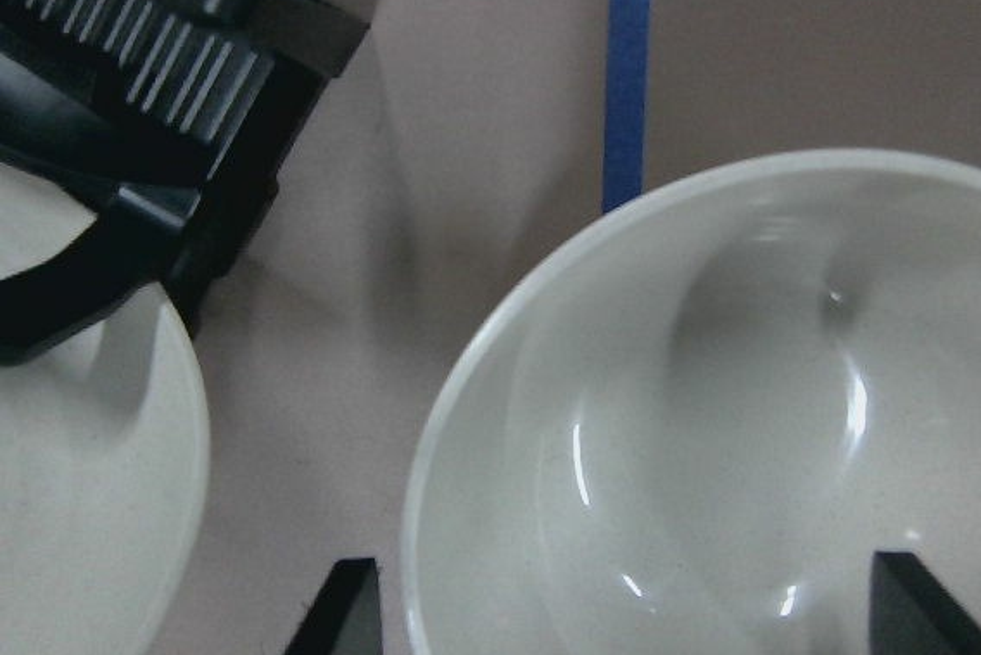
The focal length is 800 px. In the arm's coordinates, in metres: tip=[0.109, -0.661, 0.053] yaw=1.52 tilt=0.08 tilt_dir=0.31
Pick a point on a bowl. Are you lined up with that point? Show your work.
Bowl: at (803, 363)
Going straight down, the gripper lands at: (600, 469)
Offset right in the picture ≈ 0.055 m
Offset up in the picture ≈ 0.026 m
Picture right, in the arm's axes = (cos(yaw), sin(yaw)) = (cos(1.52), sin(1.52)) = (0.051, 0.999)
Picture up, in the arm's axes = (-sin(yaw), cos(yaw)) = (-0.999, 0.051)
Move = offset right * picture right + offset up * picture up = 0.055 * (0.051, 0.999) + 0.026 * (-0.999, 0.051) = (-0.023, 0.056) m
Target = tip + move = (0.109, -0.661) + (-0.023, 0.056) = (0.086, -0.605) m
Length of the move = sqrt((-0.023)^2 + 0.056^2) = 0.061 m
Lined up (within 0.02 m)? 0.061 >= 0.02, so no
